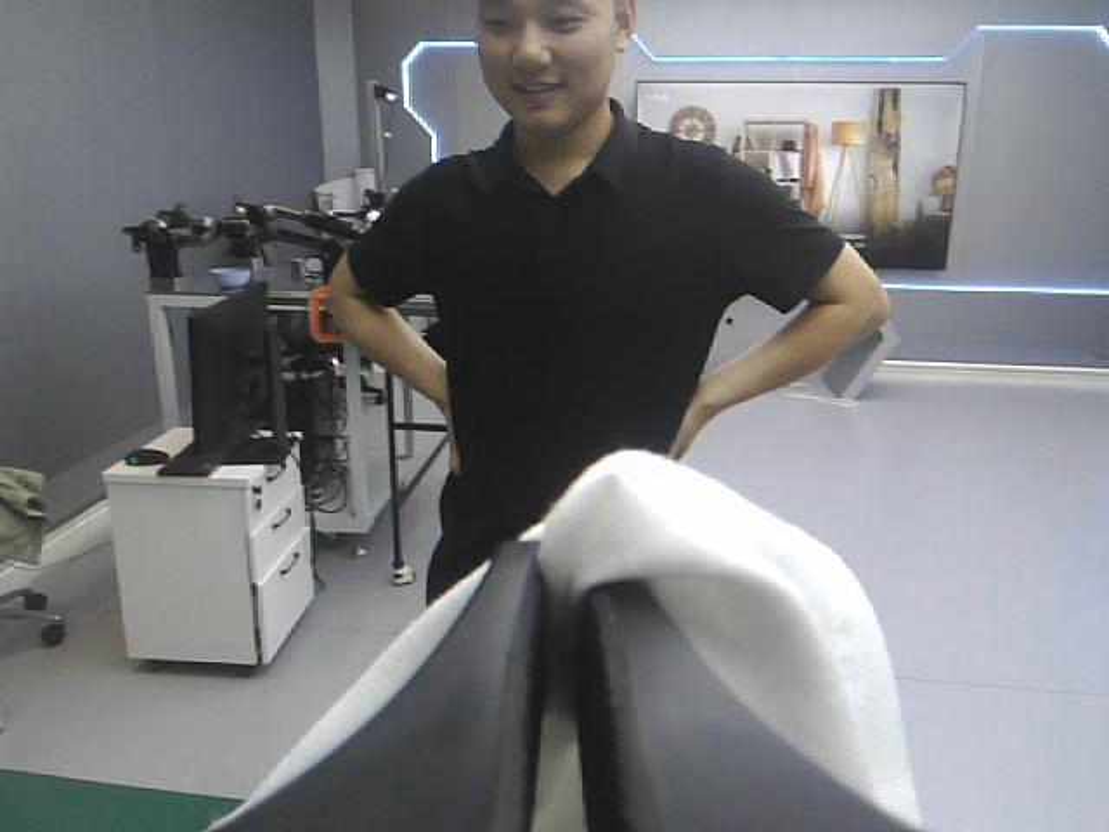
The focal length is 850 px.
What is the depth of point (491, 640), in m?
0.090
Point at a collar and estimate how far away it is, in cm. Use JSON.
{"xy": [494, 163], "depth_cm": 102.9}
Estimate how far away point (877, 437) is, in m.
4.489
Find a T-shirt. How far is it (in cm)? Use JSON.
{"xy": [583, 299], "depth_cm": 102.0}
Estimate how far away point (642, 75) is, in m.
5.308
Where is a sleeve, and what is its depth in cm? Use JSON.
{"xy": [780, 250], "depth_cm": 101.9}
